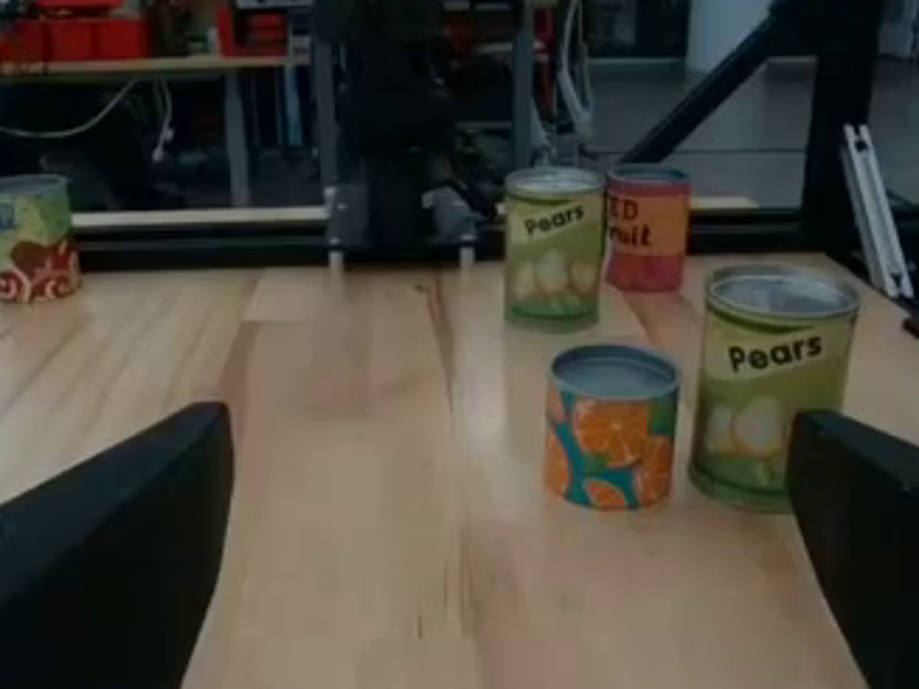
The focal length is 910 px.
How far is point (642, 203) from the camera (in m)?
0.680
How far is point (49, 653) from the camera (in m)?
0.064
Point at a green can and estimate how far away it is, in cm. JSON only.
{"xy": [552, 195], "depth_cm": 59.7}
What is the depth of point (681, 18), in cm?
534.2
